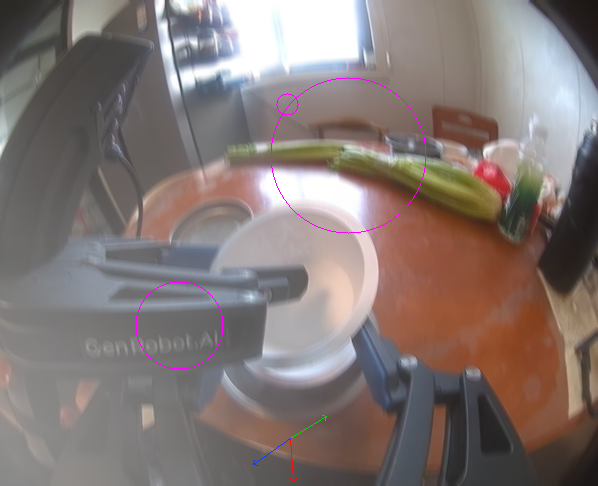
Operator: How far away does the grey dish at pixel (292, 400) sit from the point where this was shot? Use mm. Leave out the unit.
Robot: 145
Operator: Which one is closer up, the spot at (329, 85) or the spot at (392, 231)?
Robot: spot at (392, 231)
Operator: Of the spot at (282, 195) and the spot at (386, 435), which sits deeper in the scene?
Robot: spot at (282, 195)
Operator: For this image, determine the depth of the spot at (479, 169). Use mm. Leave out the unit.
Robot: 345
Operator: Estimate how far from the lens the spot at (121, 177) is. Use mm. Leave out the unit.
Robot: 1110
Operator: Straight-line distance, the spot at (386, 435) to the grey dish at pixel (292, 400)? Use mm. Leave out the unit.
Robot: 95
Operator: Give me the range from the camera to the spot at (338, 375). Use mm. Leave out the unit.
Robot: 153
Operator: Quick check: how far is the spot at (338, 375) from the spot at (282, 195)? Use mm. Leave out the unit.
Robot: 384
